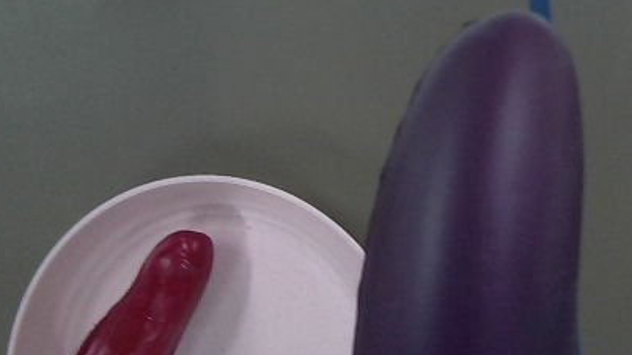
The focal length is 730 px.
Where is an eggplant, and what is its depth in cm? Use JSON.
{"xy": [478, 278], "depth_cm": 12.0}
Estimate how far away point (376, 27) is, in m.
0.37
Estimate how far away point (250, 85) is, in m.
0.38
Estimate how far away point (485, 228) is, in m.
0.12
